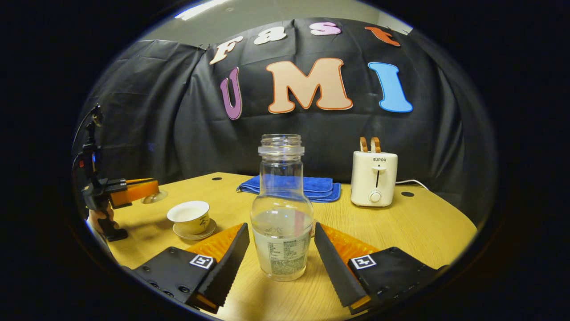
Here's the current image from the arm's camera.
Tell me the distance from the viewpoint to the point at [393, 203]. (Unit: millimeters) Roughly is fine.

I'd say 323 millimetres.

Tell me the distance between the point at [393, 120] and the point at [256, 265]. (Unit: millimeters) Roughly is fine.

Around 661 millimetres, point to point.

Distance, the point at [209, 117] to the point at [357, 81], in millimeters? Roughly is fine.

Looks like 859 millimetres.

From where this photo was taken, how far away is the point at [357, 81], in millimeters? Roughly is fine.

440 millimetres.

